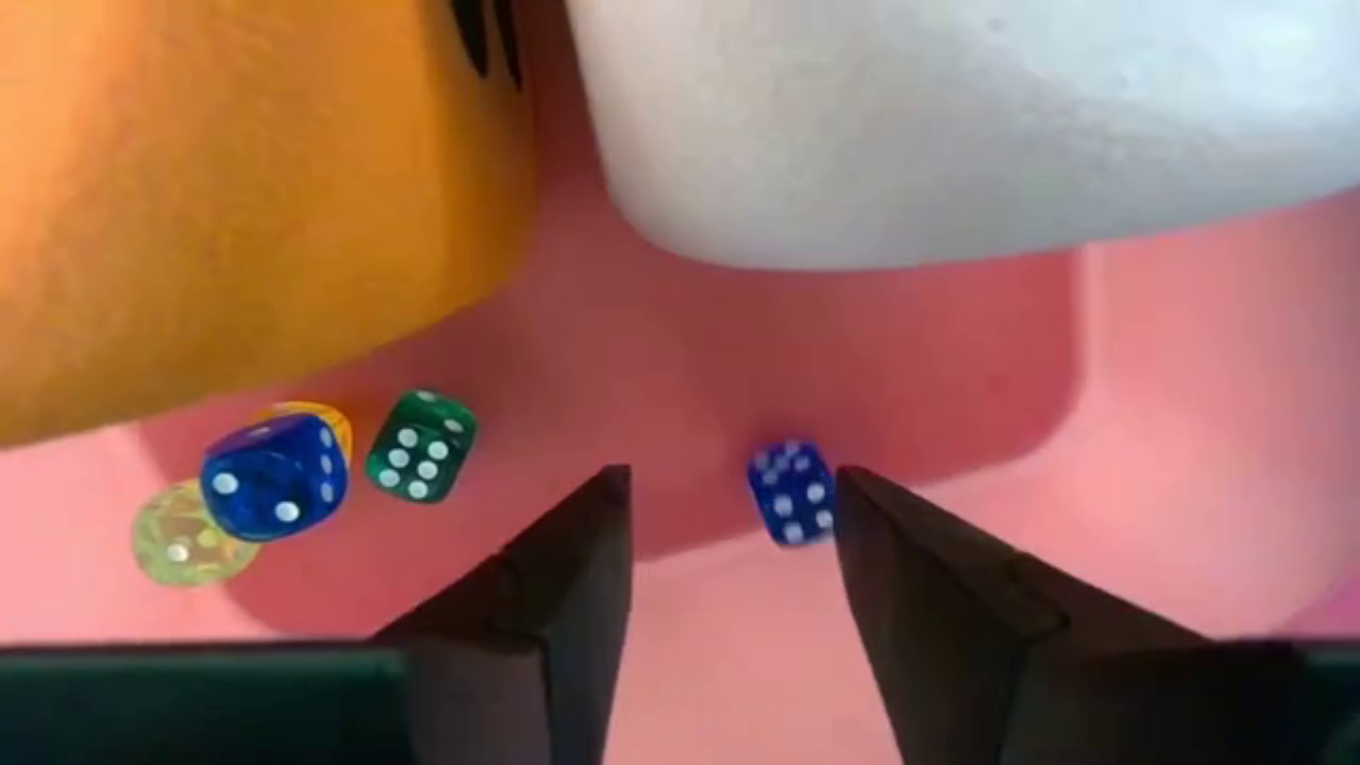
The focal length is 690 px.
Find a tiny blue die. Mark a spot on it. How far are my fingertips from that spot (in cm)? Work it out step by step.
Where the fingertips would meet: pixel (744, 498), depth ≈ 10.9 cm
Tiny blue die: pixel (791, 494), depth ≈ 12.1 cm
Ahead = object depth − fingertip depth = 12.1 − 10.9 = 1.2 cm
Right of the fingertips ≈ 0.9 cm
Down from the fingertips ≈ 0.1 cm
Straight-line distance = √(ahead² + right² + down²) = √(1.2² + 0.9² + 0.1²) = 1.5 cm
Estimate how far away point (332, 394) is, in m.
0.12
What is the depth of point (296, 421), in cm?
10.0
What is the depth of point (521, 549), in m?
0.07
